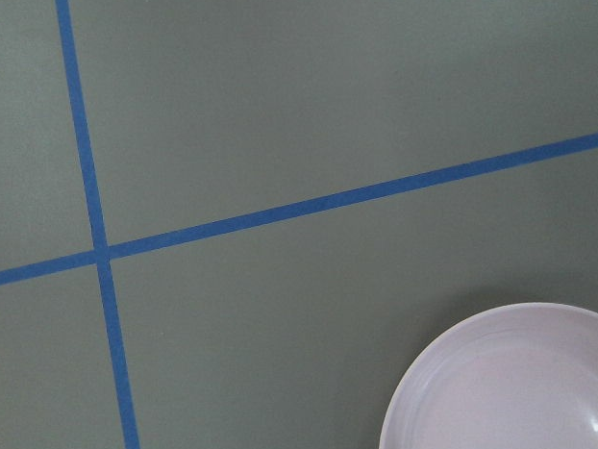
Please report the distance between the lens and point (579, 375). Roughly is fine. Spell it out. Twenty-nine centimetres
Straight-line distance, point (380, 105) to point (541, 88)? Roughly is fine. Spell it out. Twelve centimetres
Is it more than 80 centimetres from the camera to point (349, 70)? No
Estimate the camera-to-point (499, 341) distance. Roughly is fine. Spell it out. Twenty-nine centimetres
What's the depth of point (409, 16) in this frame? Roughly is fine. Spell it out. Thirty-three centimetres
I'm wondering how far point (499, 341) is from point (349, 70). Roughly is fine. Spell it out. Twenty-two centimetres
